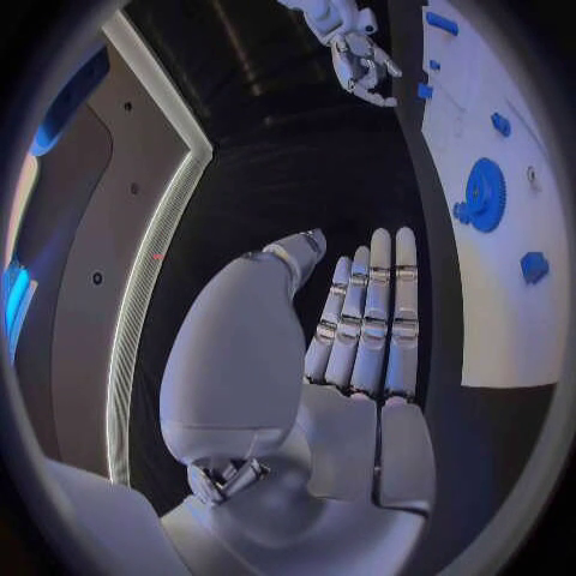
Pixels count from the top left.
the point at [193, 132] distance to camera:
109 centimeters
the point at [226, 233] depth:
86 centimeters
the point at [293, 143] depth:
92 centimeters
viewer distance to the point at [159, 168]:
90 centimeters
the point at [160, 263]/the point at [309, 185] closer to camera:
The point at [309, 185]
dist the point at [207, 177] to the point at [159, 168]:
43 centimeters
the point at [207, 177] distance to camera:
119 centimeters
